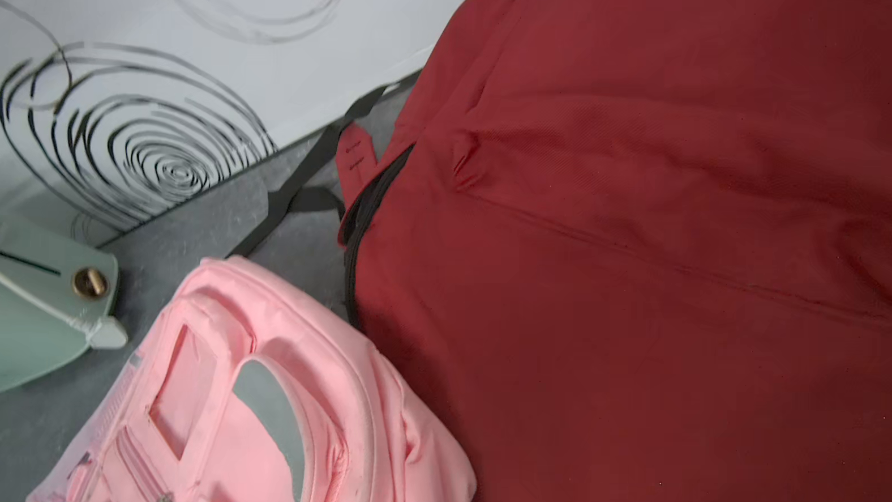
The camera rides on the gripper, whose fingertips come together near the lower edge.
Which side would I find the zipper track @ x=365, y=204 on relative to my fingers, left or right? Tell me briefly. The zipper track @ x=365, y=204? left.
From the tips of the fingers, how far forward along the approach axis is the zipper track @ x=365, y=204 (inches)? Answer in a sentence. It's 9.6 inches.
